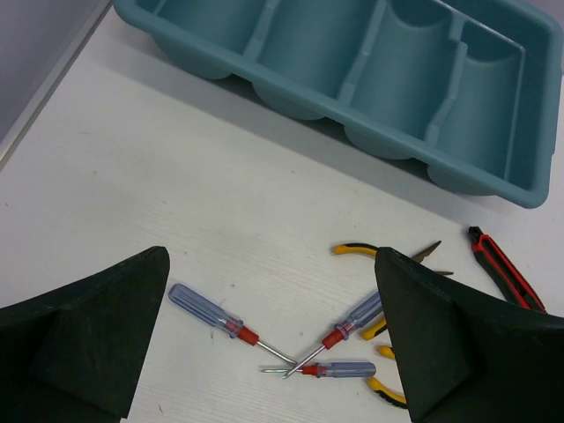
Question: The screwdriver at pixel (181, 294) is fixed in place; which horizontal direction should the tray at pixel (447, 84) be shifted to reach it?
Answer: left

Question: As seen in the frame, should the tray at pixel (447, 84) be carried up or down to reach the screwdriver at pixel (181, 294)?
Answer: down

